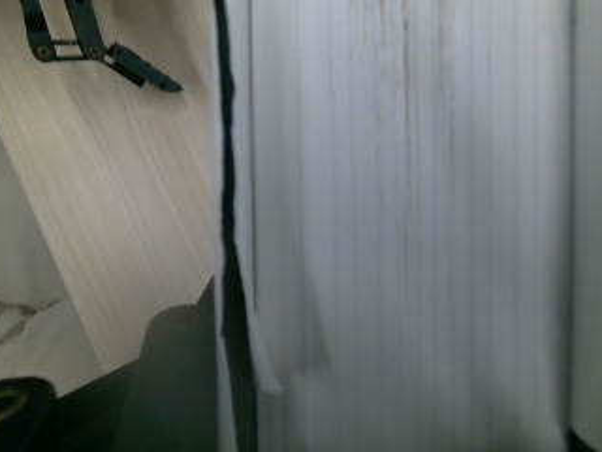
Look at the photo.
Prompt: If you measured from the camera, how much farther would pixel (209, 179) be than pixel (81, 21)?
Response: 4.5 cm

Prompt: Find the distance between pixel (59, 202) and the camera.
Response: 26.5 cm

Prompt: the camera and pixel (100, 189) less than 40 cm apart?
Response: Yes

